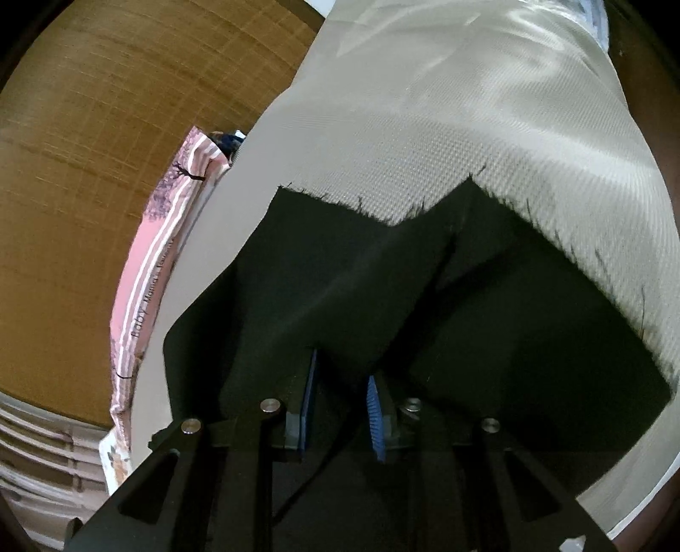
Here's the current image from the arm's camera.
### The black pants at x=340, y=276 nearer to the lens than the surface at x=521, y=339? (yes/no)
no

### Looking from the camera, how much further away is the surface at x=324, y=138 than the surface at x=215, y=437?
It's 160 millimeters farther away.

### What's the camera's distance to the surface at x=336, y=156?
Roughly 205 millimeters.

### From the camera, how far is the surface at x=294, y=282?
It's about 179 millimeters away.

